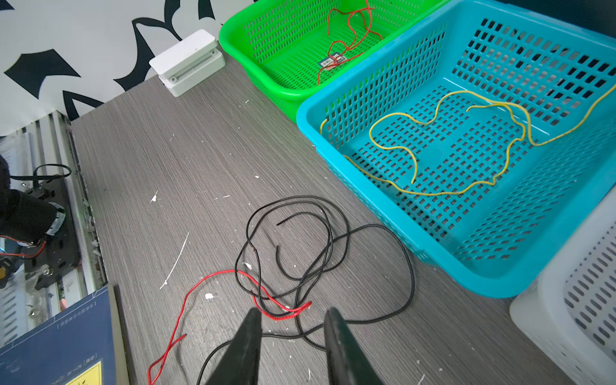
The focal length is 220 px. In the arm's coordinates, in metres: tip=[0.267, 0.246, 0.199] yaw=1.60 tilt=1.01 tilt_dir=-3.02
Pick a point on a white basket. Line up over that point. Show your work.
White basket: pixel (552, 309)
Going straight down, the gripper lands at: (318, 327)
Offset right in the image ≈ 0.169 m
Offset up in the image ≈ 0.010 m
Image right, in the arm's axes = (cos(yaw), sin(yaw)) = (cos(1.60), sin(1.60)) = (-0.029, 1.000)
Image up, in the arm's axes = (-sin(yaw), cos(yaw)) = (-1.000, -0.029)
Move = offset right × image right + offset up × image up = 0.169 × (-0.029, 1.000) + 0.010 × (-1.000, -0.029) = (-0.015, 0.169) m
New position = tip + move = (0.267, 0.246) + (-0.015, 0.169) = (0.252, 0.415) m
Distance to move = √((-0.015)² + 0.169²) = 0.170 m
Lined up before the move (within 0.02 m)? 0.170 ≥ 0.02, so no
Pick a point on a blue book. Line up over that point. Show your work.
Blue book: pixel (71, 350)
Going straight down, the gripper lands at: (318, 327)
Offset right in the image ≈ -0.296 m
Offset up in the image ≈ -0.027 m
Image right, in the arm's axes = (cos(yaw), sin(yaw)) = (cos(1.60), sin(1.60)) = (-0.029, 1.000)
Image up, in the arm's axes = (-sin(yaw), cos(yaw)) = (-1.000, -0.029)
Move = offset right × image right + offset up × image up = -0.296 × (-0.029, 1.000) + (-0.027) × (-1.000, -0.029) = (0.036, -0.295) m
New position = tip + move = (0.267, 0.246) + (0.036, -0.295) = (0.303, -0.049) m
Distance to move = √(0.036² + (-0.295)²) = 0.297 m
Lined up before the move (within 0.02 m)? 0.297 ≥ 0.02, so no
